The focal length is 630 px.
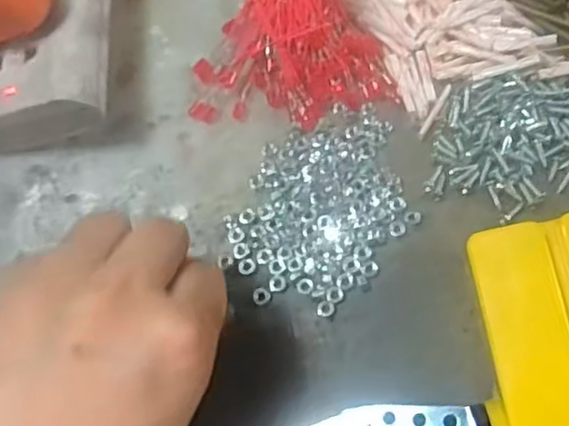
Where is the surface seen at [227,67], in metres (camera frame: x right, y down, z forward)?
(-0.025, -0.068, 0.303)

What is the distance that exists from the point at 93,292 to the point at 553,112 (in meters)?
0.212

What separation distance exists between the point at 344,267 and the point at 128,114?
0.408 feet

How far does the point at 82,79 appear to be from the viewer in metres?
0.266

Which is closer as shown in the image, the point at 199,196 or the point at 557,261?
the point at 557,261

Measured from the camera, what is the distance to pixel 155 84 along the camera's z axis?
308mm

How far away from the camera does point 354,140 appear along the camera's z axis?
11.17 inches

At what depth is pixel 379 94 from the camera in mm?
293

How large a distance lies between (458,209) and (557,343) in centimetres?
8.9

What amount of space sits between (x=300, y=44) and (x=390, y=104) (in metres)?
0.049

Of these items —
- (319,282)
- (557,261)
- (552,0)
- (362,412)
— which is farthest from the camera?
(552,0)

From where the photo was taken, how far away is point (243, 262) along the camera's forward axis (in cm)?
26.9

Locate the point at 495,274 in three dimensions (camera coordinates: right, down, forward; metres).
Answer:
(0.071, 0.021, 0.202)

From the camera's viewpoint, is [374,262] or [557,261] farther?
[374,262]

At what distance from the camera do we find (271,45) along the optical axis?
0.298 m

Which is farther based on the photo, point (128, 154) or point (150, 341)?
point (128, 154)

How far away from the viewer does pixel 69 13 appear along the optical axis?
27.6 centimetres

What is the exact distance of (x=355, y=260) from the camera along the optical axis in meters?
0.261

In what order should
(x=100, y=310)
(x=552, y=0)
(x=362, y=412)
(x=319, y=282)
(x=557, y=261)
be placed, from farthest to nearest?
(x=552, y=0), (x=319, y=282), (x=362, y=412), (x=557, y=261), (x=100, y=310)

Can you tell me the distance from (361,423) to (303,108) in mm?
142

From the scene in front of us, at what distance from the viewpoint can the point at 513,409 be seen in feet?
0.624

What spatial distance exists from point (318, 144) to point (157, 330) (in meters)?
0.133

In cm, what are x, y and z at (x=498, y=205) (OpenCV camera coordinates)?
(9.5, -0.3, 26.7)
